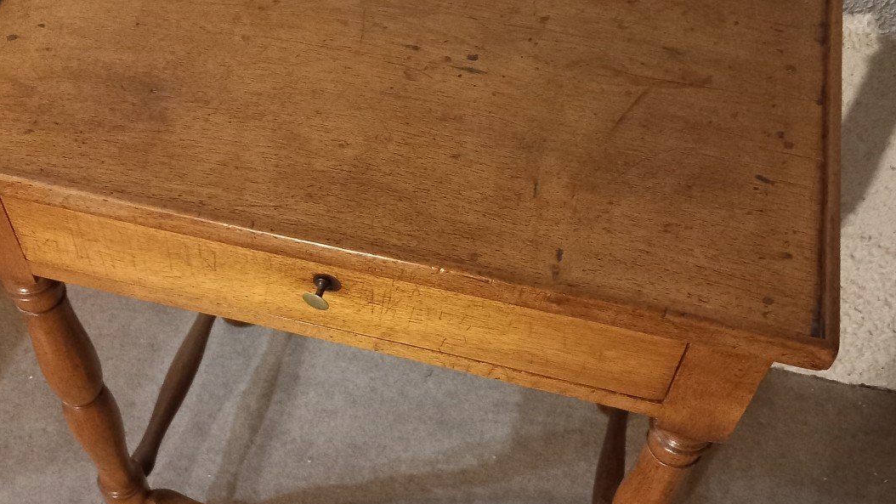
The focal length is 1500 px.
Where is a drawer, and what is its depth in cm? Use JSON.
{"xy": [346, 310], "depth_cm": 121.2}
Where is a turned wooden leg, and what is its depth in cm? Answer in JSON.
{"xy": [85, 399], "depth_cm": 145.1}
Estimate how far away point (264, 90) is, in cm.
121.3
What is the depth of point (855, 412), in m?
1.86
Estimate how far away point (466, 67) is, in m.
1.24
